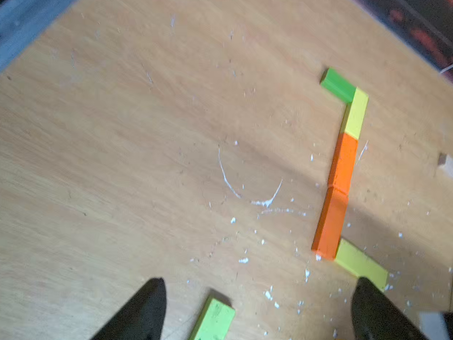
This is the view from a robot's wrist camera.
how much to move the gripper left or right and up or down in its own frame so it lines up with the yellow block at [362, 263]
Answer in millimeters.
152 millimeters to the right and 196 millimeters down
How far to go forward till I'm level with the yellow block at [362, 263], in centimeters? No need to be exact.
18 centimeters
